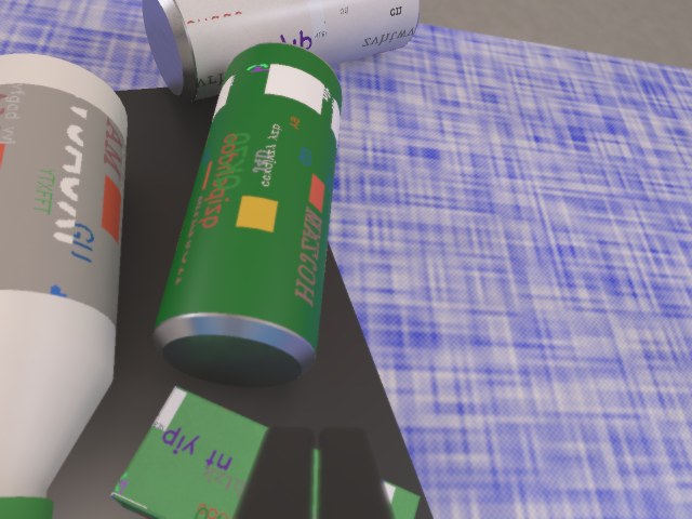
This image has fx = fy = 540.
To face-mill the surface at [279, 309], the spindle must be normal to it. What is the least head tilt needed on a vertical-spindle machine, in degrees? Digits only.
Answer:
26
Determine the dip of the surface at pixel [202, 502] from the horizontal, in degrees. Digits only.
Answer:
0
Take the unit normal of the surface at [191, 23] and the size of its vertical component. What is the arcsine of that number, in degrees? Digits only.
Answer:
53
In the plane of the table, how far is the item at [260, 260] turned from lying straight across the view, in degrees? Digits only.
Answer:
86
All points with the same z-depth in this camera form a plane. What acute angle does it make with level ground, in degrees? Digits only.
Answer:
34
